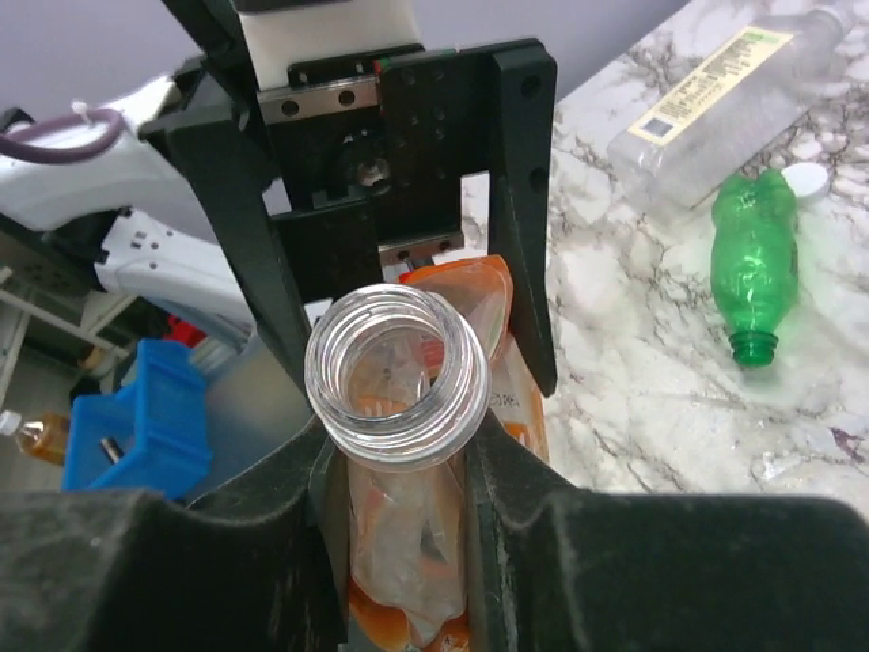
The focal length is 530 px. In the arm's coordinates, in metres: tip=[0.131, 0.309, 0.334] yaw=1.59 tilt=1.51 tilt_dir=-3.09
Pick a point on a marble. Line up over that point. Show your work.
Marble: at (653, 410)
Where the gripper would land: (668, 589)
Error right in the image ~ 0.023 m, ignoring height (the point only appears left of the landing spot because of the viewpoint)
Error up in the image ~ 0.132 m
Image right, in the arm's axes = (cos(yaw), sin(yaw)) = (cos(1.59), sin(1.59)) = (-0.019, 1.000)
Image up, in the arm's axes = (-sin(yaw), cos(yaw)) = (-1.000, -0.019)
Move = error right * image right + error up * image up = 0.023 * (-0.019, 1.000) + 0.132 * (-1.000, -0.019) = (-0.132, 0.020) m
Goal = tip + move = (0.131, 0.309) + (-0.132, 0.020) = (-0.001, 0.329) m
Length of the move = sqrt((-0.132)**2 + 0.020**2) = 0.134 m
Lined up before the move (within 0.02 m)? 0.134 >= 0.02, so no
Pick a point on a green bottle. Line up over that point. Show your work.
Green bottle: at (752, 211)
Where the gripper would land: (668, 589)
Error right in the image ~ 0.142 m
Error up in the image ~ 0.242 m
Image right, in the arm's axes = (cos(yaw), sin(yaw)) = (cos(1.59), sin(1.59)) = (-0.019, 1.000)
Image up, in the arm's axes = (-sin(yaw), cos(yaw)) = (-1.000, -0.019)
Move = error right * image right + error up * image up = 0.142 * (-0.019, 1.000) + 0.242 * (-1.000, -0.019) = (-0.245, 0.137) m
Goal = tip + move = (0.131, 0.309) + (-0.245, 0.137) = (-0.114, 0.446) m
Length of the move = sqrt((-0.245)**2 + 0.137**2) = 0.281 m
Lined up before the move (within 0.02 m)? 0.281 >= 0.02, so no
